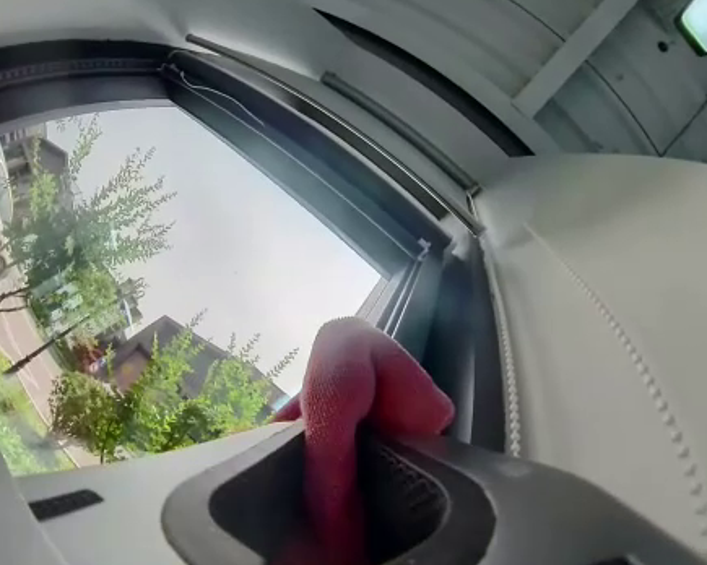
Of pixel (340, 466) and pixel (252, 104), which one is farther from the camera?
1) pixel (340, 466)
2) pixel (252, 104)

2)

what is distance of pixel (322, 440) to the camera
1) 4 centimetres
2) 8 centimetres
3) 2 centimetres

2)

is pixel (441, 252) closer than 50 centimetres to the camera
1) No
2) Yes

2)

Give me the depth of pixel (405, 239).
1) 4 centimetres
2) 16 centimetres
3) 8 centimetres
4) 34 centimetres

4)

